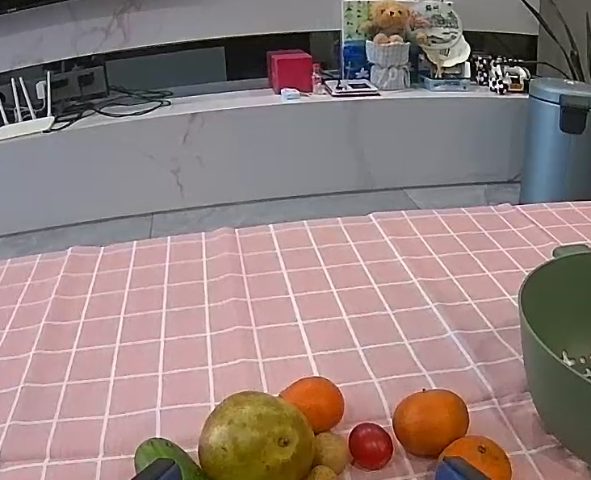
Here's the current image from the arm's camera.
**Of the two, the large green-yellow pear-like fruit at column 257, row 449 and the blue bin at column 563, row 139, which is closest to the camera?**
The large green-yellow pear-like fruit, I think.

**What's farther from the viewpoint: the spot at column 81, row 152 or the small red tomato at column 371, row 445?**
It's the spot at column 81, row 152.

**whether the spot at column 54, row 171 is farther from the viewer than the spot at column 52, row 361**
Yes.

**How far does the camera sit from the spot at column 517, row 124, in cm? Round it.**
Maybe 185 centimetres.

**How far away does the spot at column 328, row 144 sit from the point where this was shot, in cm? Round it.**
Depth: 180 centimetres.

